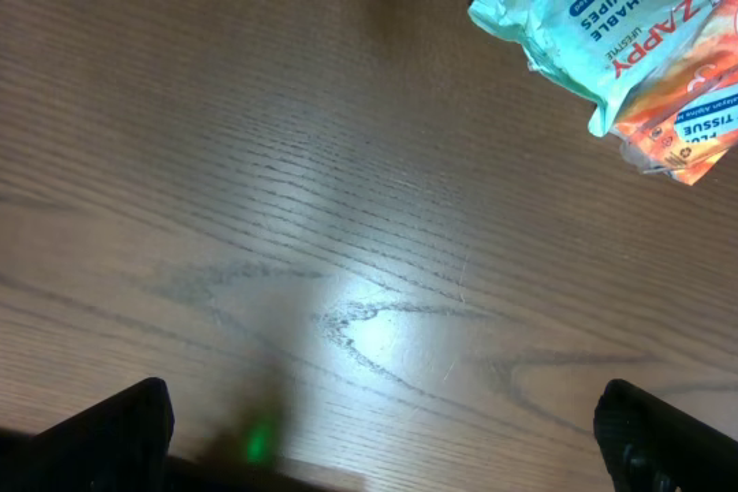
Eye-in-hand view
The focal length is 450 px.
Relative to the orange packet @ (716, 93), is the gripper positioned on the left or the right in this image? Left.
Could you check if the orange packet @ (716, 93) is to the left or right of the teal pack @ (595, 41) in this image? Right.
